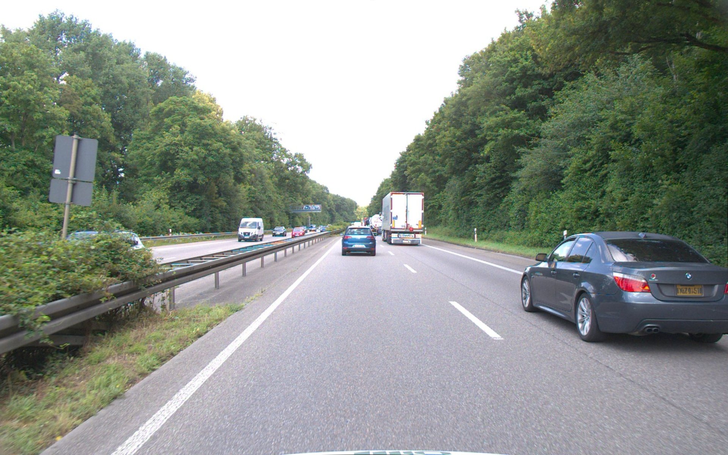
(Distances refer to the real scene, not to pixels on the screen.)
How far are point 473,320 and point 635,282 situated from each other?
316cm

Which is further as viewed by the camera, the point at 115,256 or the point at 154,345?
the point at 115,256

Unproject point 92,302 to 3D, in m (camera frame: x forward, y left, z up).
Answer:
(7.33, 3.32, -0.90)

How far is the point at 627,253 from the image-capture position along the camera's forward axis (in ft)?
25.5

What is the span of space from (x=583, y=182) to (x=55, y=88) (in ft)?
213

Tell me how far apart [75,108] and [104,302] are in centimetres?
7954

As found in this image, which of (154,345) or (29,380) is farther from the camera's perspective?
(154,345)

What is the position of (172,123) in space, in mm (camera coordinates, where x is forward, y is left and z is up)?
(72047, 23195, 11208)

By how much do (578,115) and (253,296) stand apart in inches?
958

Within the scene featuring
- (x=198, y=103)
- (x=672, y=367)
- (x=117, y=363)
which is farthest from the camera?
(x=198, y=103)

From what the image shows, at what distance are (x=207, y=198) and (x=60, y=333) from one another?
67985 millimetres

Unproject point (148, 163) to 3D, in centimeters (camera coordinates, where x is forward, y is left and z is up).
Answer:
(7372, 2673, 688)

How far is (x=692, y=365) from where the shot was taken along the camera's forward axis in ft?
22.4

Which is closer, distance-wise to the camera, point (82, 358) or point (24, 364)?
point (24, 364)

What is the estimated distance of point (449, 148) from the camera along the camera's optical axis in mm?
57389

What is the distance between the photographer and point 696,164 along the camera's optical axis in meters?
22.0

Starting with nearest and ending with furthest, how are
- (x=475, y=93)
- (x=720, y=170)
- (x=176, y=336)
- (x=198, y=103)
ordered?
1. (x=176, y=336)
2. (x=720, y=170)
3. (x=475, y=93)
4. (x=198, y=103)

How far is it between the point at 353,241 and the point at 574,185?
11.7 metres

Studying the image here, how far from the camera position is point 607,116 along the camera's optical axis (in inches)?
1206

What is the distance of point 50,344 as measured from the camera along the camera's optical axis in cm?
626

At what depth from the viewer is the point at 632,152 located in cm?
2637

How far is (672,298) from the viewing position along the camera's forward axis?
21.3 feet

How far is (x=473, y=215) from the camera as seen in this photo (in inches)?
2237
